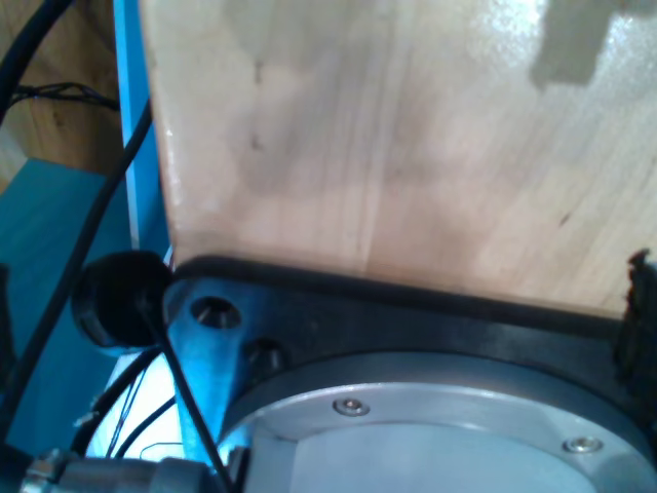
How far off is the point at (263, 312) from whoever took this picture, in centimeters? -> 14.4 cm
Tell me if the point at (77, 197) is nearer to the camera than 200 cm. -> yes
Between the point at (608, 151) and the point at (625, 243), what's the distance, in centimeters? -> 2.3 cm
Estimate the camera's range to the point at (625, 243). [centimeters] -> 12.2 cm
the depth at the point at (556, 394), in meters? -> 0.135 m
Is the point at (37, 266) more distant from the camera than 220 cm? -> no
